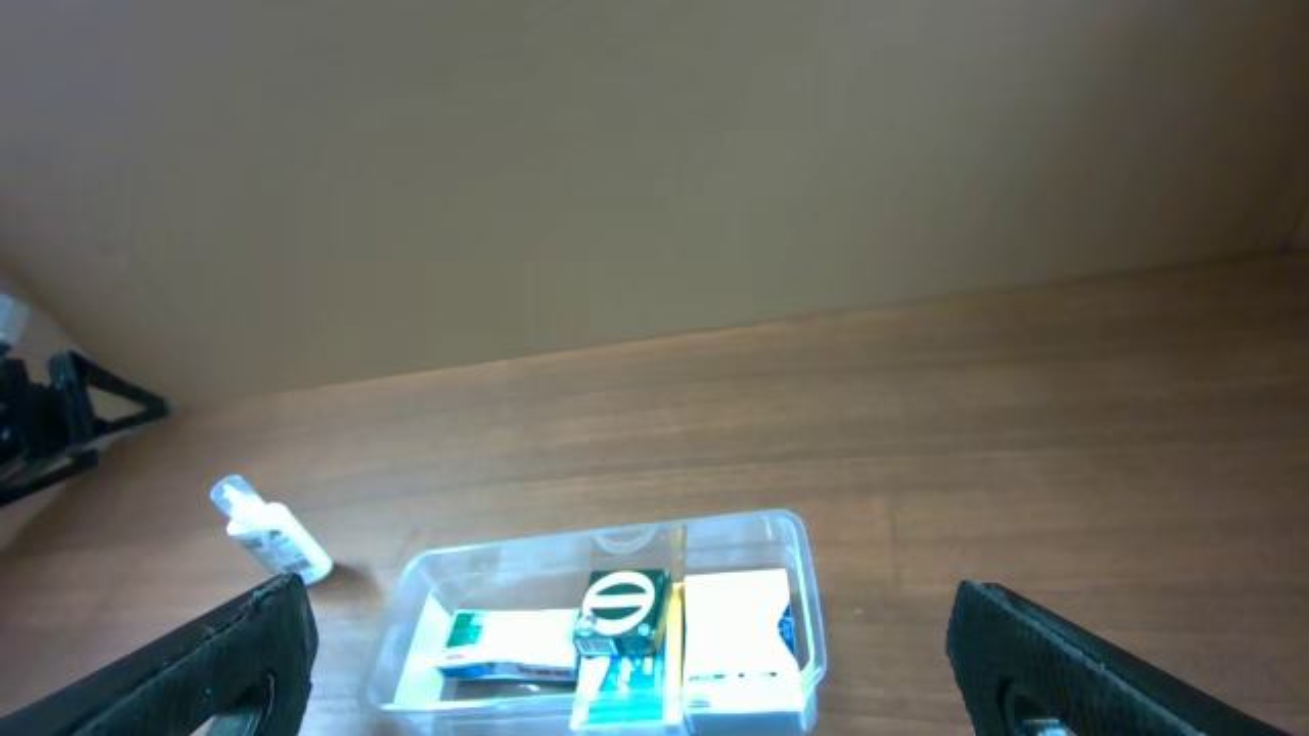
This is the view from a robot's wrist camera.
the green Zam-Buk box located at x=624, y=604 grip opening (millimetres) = 64
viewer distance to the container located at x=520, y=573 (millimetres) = 539
